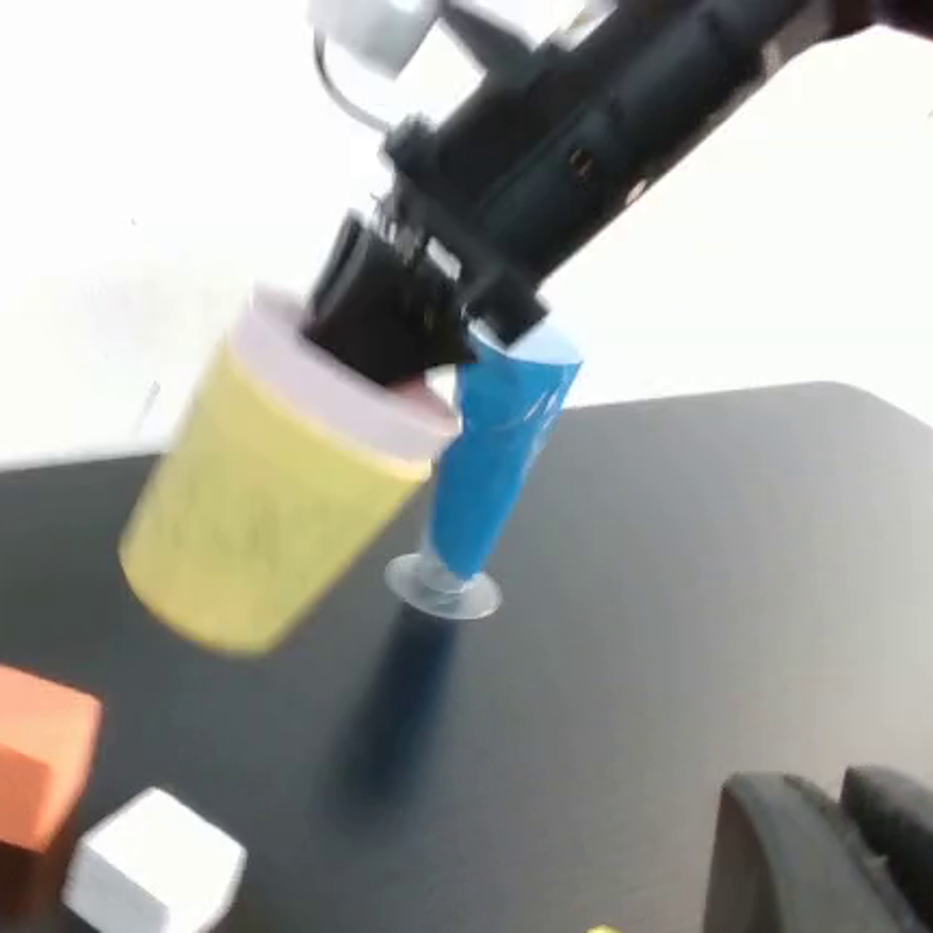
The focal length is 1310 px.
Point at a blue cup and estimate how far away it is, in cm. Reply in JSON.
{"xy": [511, 395], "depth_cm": 53.4}
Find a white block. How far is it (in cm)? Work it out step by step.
Pixel: (154, 875)
Edge pixels: (93, 829), (215, 923)
Span in the image = √((215 - 93)² + (923 - 829)²) = 154 px
Actual span ≈ 4.7 cm
Distance = focal length · actual span / span in the image = 1310 · 4.7 / 154 = 40.0 cm
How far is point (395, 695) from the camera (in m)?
0.533
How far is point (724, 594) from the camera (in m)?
0.699
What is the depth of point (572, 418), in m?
0.893
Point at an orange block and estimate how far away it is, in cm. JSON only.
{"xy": [16, 737], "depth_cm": 39.4}
